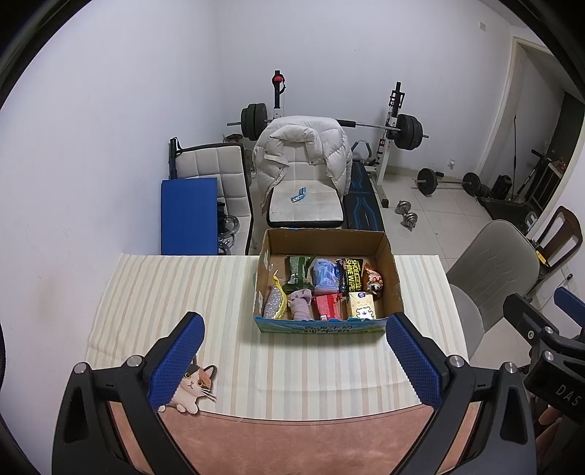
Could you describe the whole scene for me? A pale striped table holds an open box of assorted colourful packs, and there is a cartoon cat picture near its left side. Behind the table are a chair with a puffy white covering, a barbell on a rack and more weights on a tiled floor. The walls are plain and white, and black-and-blue gripper parts reach in from the bottom and right edges.
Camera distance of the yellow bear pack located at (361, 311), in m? approximately 0.471m
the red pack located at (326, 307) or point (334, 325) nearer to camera point (334, 325)
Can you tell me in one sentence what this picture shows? An open cardboard box of colourful packs sits on a pale striped table, with black-and-blue gripper parts in the foreground and weightlifting gear behind.
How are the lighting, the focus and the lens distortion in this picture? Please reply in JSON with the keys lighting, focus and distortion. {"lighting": "bright and fairly even", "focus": "mostly sharp", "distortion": "wide fisheye view with dark corners"}
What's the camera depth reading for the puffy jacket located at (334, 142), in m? approximately 1.109m
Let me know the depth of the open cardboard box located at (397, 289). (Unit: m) approximately 0.456m
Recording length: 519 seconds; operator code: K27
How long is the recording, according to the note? 519 seconds
